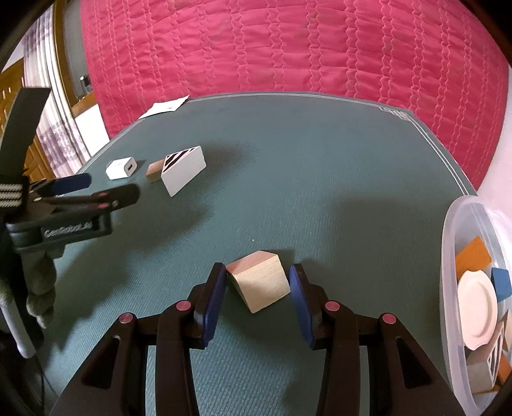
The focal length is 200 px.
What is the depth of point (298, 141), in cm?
24.7
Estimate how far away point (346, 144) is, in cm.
23.5
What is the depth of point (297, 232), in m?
0.152
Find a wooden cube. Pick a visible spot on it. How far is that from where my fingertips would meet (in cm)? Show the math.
Where the fingertips would meet: at (258, 271), depth ≈ 12.9 cm
Wooden cube: at (258, 276), depth ≈ 11.4 cm
Ahead = object depth - fingertip depth = 11.4 - 12.9 = -1.5 cm
Right of the fingertips ≈ 0.0 cm
Down from the fingertips ≈ -0.1 cm
Straight-line distance = √(ahead² + right² + down²) = √((-1.5)² + 0.0² + (-0.1)²) = 1.5 cm
